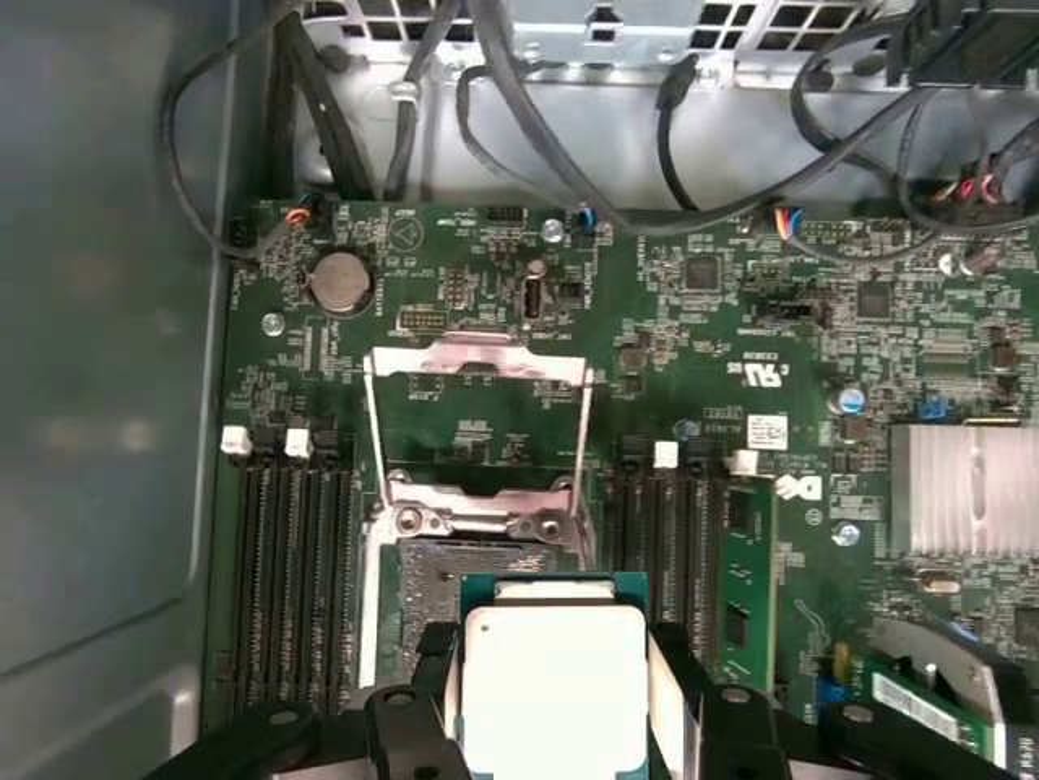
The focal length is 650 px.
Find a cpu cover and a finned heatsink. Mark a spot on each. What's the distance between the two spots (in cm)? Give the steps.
Cpu cover: at (476, 355), depth ~ 21.6 cm
Finned heatsink: at (963, 489), depth ~ 20.3 cm
Offset across the image ~ 16.1 cm
Depth offset = 21.6 - 20.3 = 1.3 cm
Distance = sqrt(offset across the image**2 + depth offset**2) = sqrt(16.1**2 + 1.3**2) = 16.2 cm
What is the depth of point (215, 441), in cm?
21.7
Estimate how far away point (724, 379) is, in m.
0.22
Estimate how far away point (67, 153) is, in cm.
14.6
